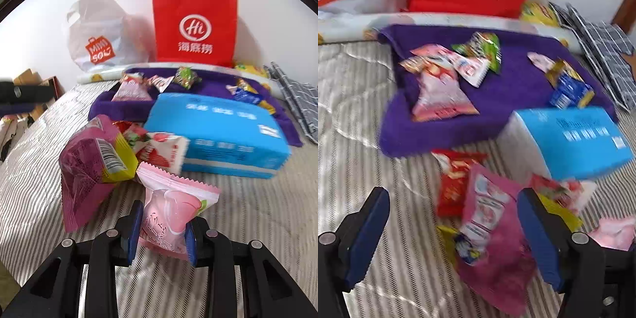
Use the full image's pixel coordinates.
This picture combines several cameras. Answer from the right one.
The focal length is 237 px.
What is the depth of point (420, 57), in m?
0.257
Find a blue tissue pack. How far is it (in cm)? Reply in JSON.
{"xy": [580, 141], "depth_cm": 22.1}
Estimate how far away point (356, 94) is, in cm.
28.0
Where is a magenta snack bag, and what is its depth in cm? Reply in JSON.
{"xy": [496, 240], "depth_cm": 14.5}
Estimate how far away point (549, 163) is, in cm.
19.8
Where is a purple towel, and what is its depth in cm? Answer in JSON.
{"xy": [438, 134], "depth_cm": 23.3}
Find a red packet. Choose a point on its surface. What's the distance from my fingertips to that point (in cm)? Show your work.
Where the fingertips would meet: at (452, 192), depth ≈ 13.1 cm
Red packet: at (456, 187), depth ≈ 20.9 cm
Forward = object depth - fingertip depth = 20.9 - 13.1 = 7.8 cm
Right of the fingertips ≈ 0.3 cm
Down from the fingertips ≈ 1.6 cm
Straight-line distance = √(forward² + right² + down²) = √(7.8² + 0.3² + 1.6²) = 8.0 cm
